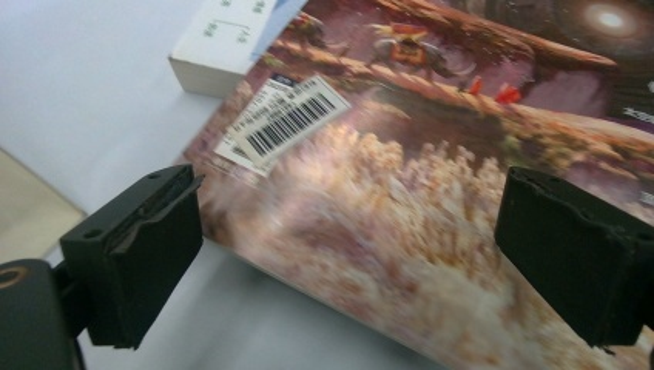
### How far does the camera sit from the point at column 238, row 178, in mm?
106 mm

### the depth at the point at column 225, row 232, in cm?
9.9 cm

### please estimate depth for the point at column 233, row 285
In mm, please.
112 mm

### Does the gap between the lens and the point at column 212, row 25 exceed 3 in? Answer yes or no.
yes

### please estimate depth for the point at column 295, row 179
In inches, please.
4.1 in

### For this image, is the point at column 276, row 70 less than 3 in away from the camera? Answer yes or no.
no

